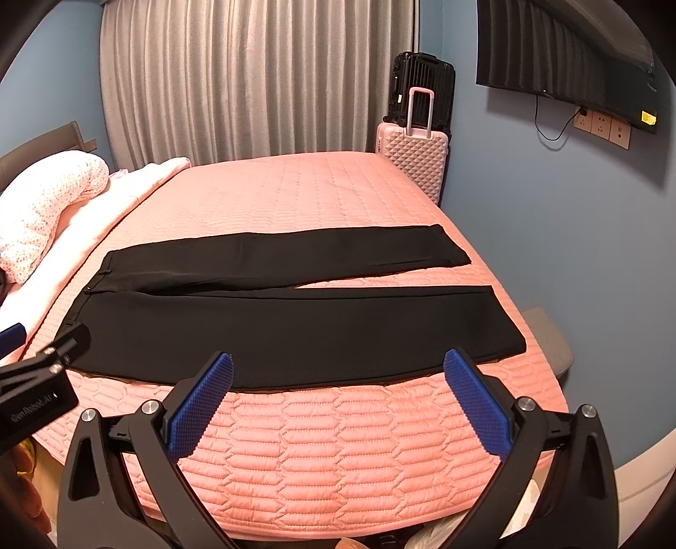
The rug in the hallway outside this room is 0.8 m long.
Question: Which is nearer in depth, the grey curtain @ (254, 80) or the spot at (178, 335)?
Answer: the spot at (178, 335)

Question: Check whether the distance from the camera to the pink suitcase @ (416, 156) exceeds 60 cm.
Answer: yes

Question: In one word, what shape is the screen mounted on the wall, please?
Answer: Rectangular

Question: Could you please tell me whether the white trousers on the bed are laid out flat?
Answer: They're laid flat, but they're black.

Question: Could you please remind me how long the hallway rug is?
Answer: 0.8 m long

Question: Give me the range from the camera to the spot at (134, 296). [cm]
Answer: 40.6 cm

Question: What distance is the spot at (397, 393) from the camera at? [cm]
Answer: 31.2 cm

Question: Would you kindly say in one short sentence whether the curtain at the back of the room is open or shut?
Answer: The curtain is drawn shut.

